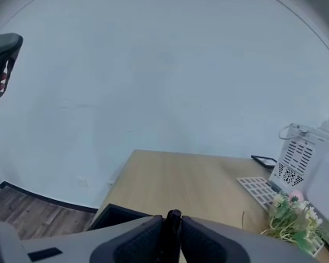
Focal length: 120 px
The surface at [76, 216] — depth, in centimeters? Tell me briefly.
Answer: I'd estimate 83.1 centimetres.
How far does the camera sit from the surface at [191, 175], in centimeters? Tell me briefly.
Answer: Close to 40.9 centimetres.
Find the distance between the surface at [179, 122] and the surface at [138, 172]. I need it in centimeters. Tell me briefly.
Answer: I'd say 42.8 centimetres.
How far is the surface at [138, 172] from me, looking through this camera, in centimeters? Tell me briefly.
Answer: Roughly 40.1 centimetres from the viewpoint.
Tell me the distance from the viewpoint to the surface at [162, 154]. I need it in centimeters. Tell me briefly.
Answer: Its depth is about 60.0 centimetres.
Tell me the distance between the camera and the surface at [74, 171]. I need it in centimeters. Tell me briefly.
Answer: 79.4 centimetres or so.
